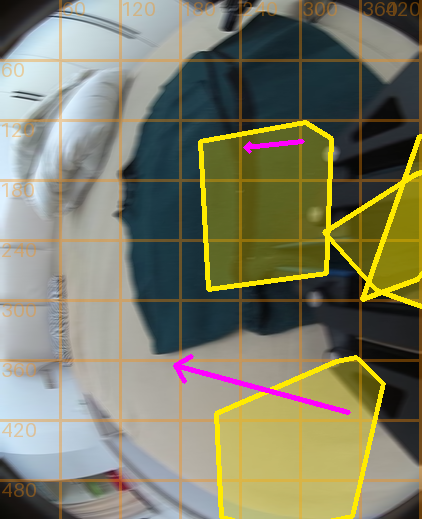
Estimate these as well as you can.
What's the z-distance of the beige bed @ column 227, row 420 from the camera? 0.143 m, roughly.
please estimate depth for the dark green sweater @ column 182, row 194 Somewhere near 0.185 m.
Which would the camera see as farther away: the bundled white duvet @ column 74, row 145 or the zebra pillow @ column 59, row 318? the zebra pillow
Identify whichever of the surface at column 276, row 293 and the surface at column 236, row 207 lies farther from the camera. That would be the surface at column 236, row 207.
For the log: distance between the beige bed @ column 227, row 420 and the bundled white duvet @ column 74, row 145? About 0.691 m apart.
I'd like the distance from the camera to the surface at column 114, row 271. Around 0.309 m.
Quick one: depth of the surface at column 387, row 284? About 0.083 m from the camera.
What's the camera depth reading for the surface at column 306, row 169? Maybe 0.118 m.
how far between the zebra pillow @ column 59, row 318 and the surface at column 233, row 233 It comes to 1.268 m.
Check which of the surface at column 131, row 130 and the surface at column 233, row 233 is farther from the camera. I think the surface at column 131, row 130.
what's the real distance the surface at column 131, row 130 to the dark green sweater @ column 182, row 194 Somewhere around 0.358 m.
